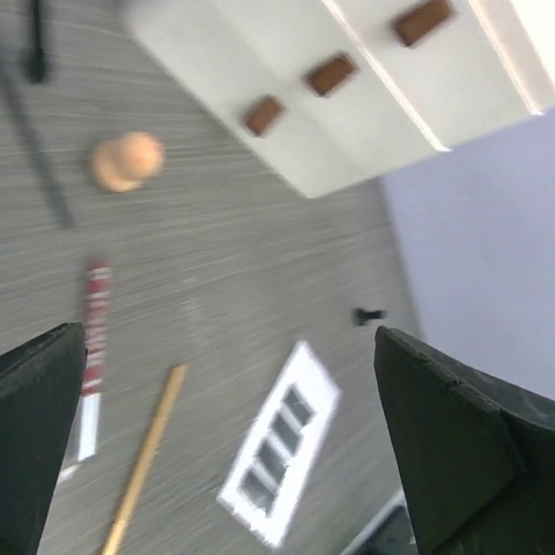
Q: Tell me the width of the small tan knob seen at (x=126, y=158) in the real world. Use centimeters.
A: 3.6
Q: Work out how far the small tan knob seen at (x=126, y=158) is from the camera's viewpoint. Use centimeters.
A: 34.5
